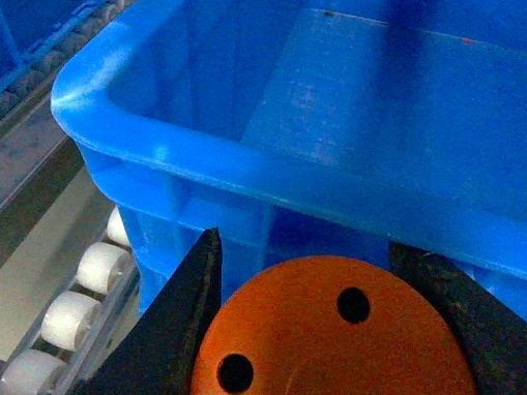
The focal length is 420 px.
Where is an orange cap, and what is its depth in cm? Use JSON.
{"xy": [333, 334], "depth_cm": 6.8}
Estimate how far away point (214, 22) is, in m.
0.200
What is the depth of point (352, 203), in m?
0.099
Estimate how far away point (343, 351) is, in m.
0.066
